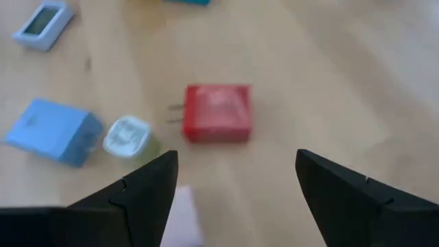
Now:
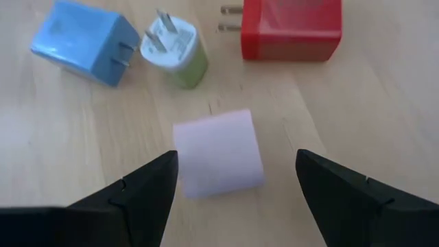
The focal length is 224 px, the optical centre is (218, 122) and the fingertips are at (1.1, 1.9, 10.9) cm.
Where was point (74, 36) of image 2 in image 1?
[47, 129]
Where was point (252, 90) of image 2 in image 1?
[194, 166]
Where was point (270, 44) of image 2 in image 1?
[204, 134]
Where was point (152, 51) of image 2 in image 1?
[114, 143]
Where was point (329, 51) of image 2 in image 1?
[246, 137]
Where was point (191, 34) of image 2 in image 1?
[144, 131]
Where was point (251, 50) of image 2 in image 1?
[192, 137]
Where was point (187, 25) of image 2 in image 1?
[142, 123]
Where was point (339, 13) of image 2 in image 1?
[248, 113]
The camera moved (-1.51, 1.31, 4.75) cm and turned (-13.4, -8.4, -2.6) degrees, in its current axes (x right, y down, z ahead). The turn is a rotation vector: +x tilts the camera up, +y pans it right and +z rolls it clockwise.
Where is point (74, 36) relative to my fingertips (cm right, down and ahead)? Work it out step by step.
In image 1: (47, 129)
Lens distortion: small
Without the rotation = (47, 129) rotated by (13.4, 8.4, 2.6) degrees = (92, 71)
Parallax in y = 71 - 36 = 35 px
Pixels from centre = 71 - 122 = -51 px
Depth = (focal length * move down - pixels from centre * move ahead) / parallax = (224 * 1.31 - (-51) * 4.75) / 35 = (293.44 - (-242.25)) / 35 = 535.69 / 35 = 15.3 cm
Right of the camera ≈ -10.0 cm
Down from the camera ≈ -6.0 cm
From the fingertips = (right, down, depth) - fingertips = (-10.0, -6.0, 15.3) - (1.1, 1.9, 10.9) = (-11.1, -7.9, 4.4) cm
Between the fingers? no
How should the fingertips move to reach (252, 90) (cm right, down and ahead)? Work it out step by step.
In image 1: (194, 166)
Lens distortion: small
Without the rotation = (194, 166) rotated by (13.4, 8.4, 2.6) degrees = (226, 113)
Parallax in x = 226 - 252 = -26 px
Pixels from centre = 226 - 218 = 8 px
Depth = (focal length * move right - pixels from centre * move ahead) / parallax = (224 * (-1.51) - 8 * 4.75) / (-26) = (-338.24 - 38) / (-26) = -376.24 / (-26) = 14.5 cm
Right of the camera = (x - centre x) * depth / focal length = (252 - 218) * 14.5 / 224 = 2.2 cm
Down from the camera = (y - centre y) * depth / focal length = (90 - 122) * 14.5 / 224 = -2.1 cm
From the fingertips = (right, down, depth) - fingertips = (2.2, -2.1, 14.5) - (1.1, 1.9, 10.9) = (1.1, -4.0, 3.6) cm
Between the fingers? no
